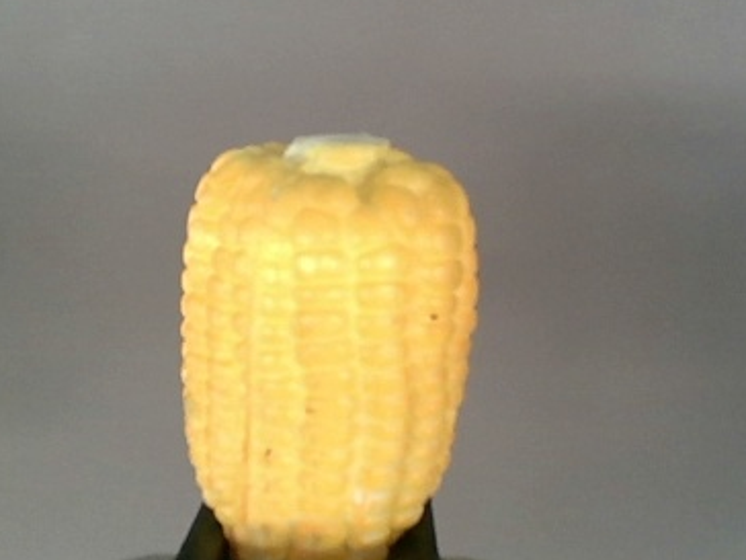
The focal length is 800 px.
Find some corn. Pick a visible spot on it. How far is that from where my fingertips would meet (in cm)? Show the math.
Where the fingertips would meet: pixel (324, 528), depth ≈ 16.4 cm
Corn: pixel (333, 245), depth ≈ 11.7 cm
Forward = object depth - fingertip depth = 11.7 - 16.4 = -4.7 cm
Right of the fingertips ≈ 0.4 cm
Down from the fingertips ≈ -5.9 cm
Distance = √(forward² + right² + down²) = √((-4.7)² + 0.4² + (-5.9)²) = 7.6 cm
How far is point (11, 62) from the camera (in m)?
0.454
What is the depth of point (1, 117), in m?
0.465
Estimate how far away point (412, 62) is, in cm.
45.2
